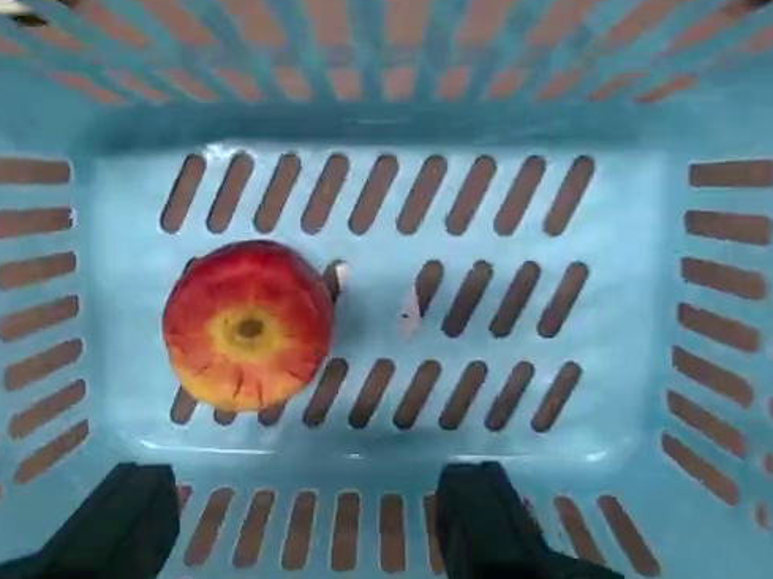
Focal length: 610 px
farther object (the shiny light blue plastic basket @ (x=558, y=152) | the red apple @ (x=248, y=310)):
The shiny light blue plastic basket.
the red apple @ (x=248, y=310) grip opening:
0.066 m.
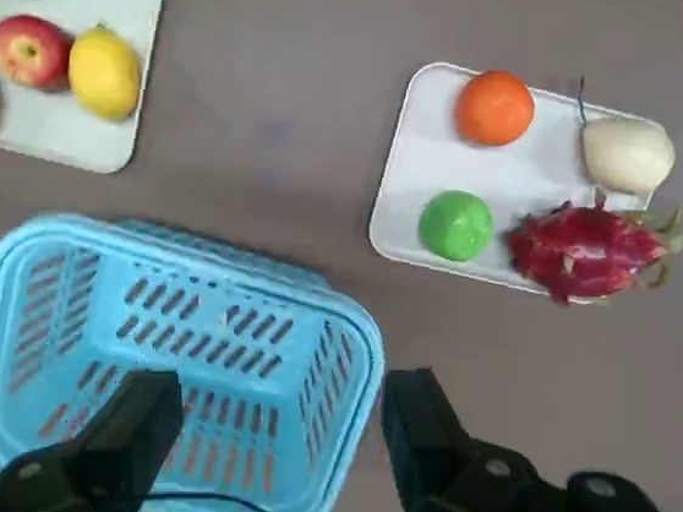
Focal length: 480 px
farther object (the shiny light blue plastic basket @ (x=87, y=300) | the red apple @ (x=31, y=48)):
The shiny light blue plastic basket.
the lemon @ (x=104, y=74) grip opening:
0.062 m.
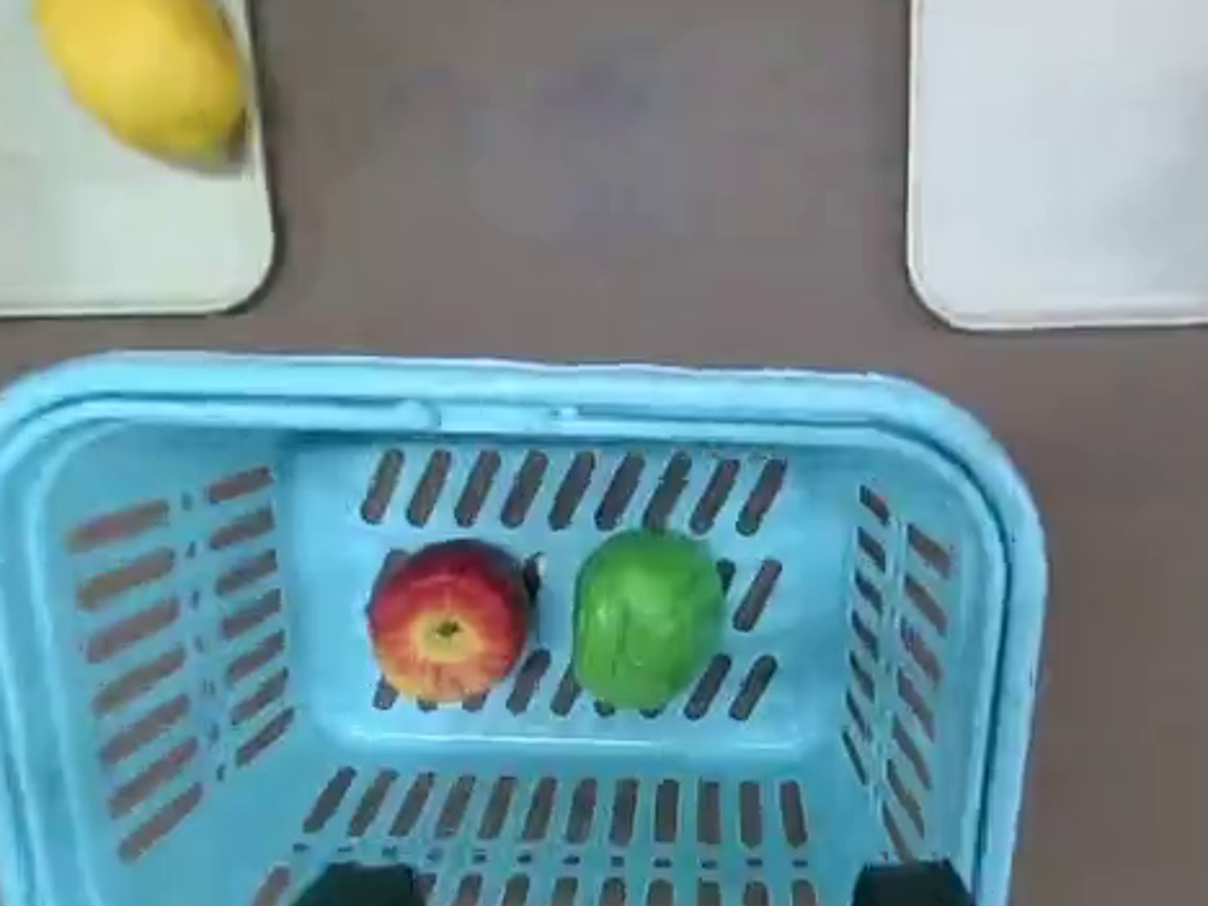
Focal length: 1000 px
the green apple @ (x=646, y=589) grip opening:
0.065 m.
